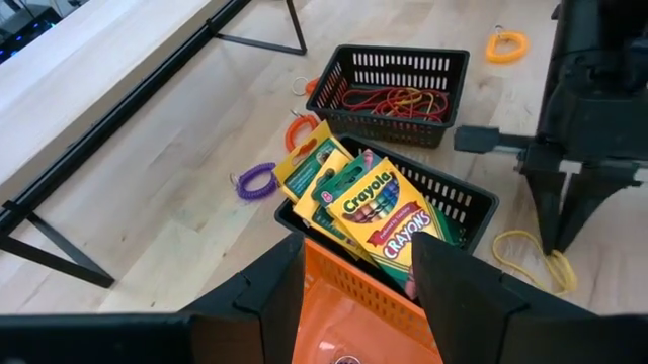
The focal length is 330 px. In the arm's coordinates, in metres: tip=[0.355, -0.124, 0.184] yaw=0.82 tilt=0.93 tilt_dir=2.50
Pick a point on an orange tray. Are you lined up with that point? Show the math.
Orange tray: at (362, 324)
Where the gripper would land, going straight down: (375, 332)
Gap right in the image ~ -0.010 m
Gap up in the image ~ 0.007 m
Image right, in the arm's axes = (cos(yaw), sin(yaw)) = (cos(0.82), sin(0.82)) = (0.682, 0.731)
Image up, in the arm's axes = (-sin(yaw), cos(yaw)) = (-0.731, 0.682)
Move = gap right * image right + gap up * image up = -0.010 * (0.682, 0.731) + 0.007 * (-0.731, 0.682) = (-0.012, -0.003) m
New position = tip + move = (0.355, -0.124) + (-0.012, -0.003) = (0.343, -0.127) m
Length of the move = sqrt((-0.012)**2 + (-0.003)**2) = 0.012 m
Lined up (within 0.02 m)? 0.012 < 0.02, so yes
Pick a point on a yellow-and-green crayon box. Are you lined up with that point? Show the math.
Yellow-and-green crayon box: at (296, 171)
Where the gripper would land, going straight down: (375, 332)
Gap right in the image ~ -0.058 m
Gap up in the image ~ 0.124 m
Image right, in the arm's axes = (cos(yaw), sin(yaw)) = (cos(0.82), sin(0.82)) = (0.682, 0.731)
Image up, in the arm's axes = (-sin(yaw), cos(yaw)) = (-0.731, 0.682)
Move = gap right * image right + gap up * image up = -0.058 * (0.682, 0.731) + 0.124 * (-0.731, 0.682) = (-0.130, 0.042) m
New position = tip + move = (0.355, -0.124) + (-0.130, 0.042) = (0.225, -0.082) m
Length of the move = sqrt((-0.130)**2 + 0.042**2) = 0.137 m
Lined up (within 0.02 m)? 0.137 >= 0.02, so no
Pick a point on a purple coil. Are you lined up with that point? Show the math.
Purple coil: at (259, 193)
Where the gripper would land, going straight down: (375, 332)
Gap right in the image ~ -0.117 m
Gap up in the image ~ 0.148 m
Image right, in the arm's axes = (cos(yaw), sin(yaw)) = (cos(0.82), sin(0.82)) = (0.682, 0.731)
Image up, in the arm's axes = (-sin(yaw), cos(yaw)) = (-0.731, 0.682)
Move = gap right * image right + gap up * image up = -0.117 * (0.682, 0.731) + 0.148 * (-0.731, 0.682) = (-0.188, 0.015) m
New position = tip + move = (0.355, -0.124) + (-0.188, 0.015) = (0.167, -0.109) m
Length of the move = sqrt((-0.188)**2 + 0.015**2) = 0.189 m
Lined up (within 0.02 m)? 0.189 >= 0.02, so no
